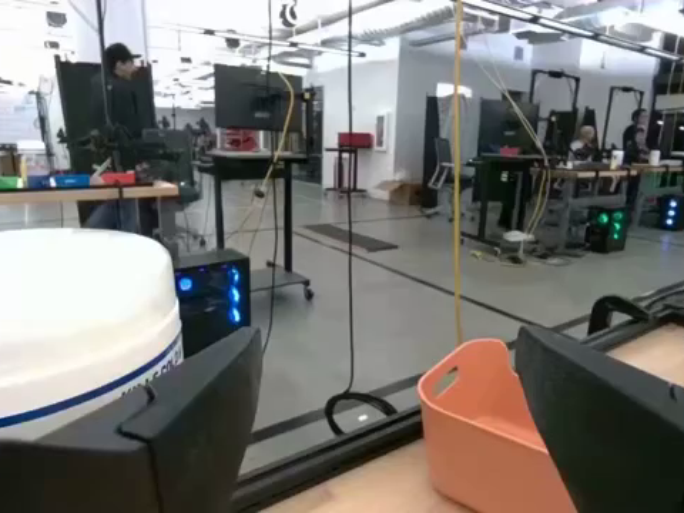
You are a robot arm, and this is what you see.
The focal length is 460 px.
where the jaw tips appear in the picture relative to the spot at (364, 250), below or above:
below
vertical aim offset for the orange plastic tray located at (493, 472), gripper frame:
17.3 cm down
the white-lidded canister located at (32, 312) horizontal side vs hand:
left
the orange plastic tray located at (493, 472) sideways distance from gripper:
8.5 cm to the right
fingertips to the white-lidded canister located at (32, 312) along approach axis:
2.1 cm
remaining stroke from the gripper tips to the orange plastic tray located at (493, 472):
13.5 cm
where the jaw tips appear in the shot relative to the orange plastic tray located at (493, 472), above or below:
above
